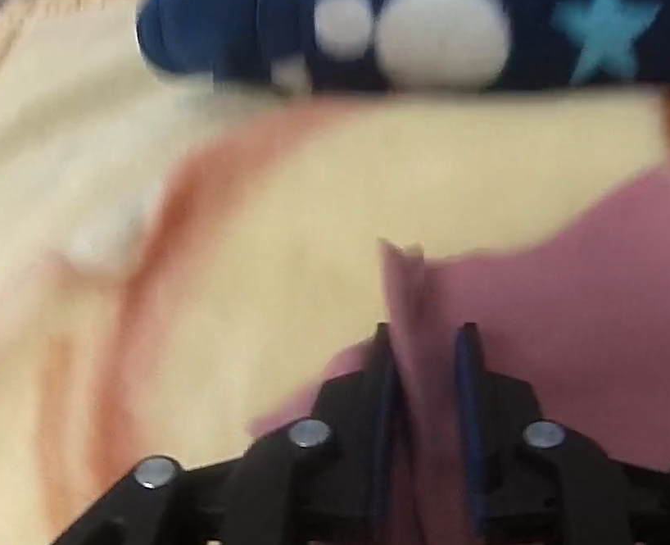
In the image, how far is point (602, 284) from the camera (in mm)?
137

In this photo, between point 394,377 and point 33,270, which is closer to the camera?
point 394,377

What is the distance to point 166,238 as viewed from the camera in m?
0.19

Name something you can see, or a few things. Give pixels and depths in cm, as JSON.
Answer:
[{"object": "blanket", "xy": [14, 303], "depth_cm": 17.3}]

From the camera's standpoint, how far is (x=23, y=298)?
174 mm

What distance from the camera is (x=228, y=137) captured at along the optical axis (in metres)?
0.22

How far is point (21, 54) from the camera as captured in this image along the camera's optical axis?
0.37m

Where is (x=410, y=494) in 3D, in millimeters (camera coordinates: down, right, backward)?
(50, 15, -103)

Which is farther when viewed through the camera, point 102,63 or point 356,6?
point 102,63

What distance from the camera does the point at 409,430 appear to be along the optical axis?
109mm

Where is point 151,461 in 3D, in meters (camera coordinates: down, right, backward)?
(0.033, -0.033, -0.079)

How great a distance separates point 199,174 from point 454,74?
13.0 centimetres

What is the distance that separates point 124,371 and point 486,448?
121 mm

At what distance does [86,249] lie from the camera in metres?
0.19

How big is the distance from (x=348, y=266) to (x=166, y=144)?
12.4 centimetres

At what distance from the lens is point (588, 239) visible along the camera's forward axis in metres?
0.15

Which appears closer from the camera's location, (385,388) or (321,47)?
(385,388)

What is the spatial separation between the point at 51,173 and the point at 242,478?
245 mm
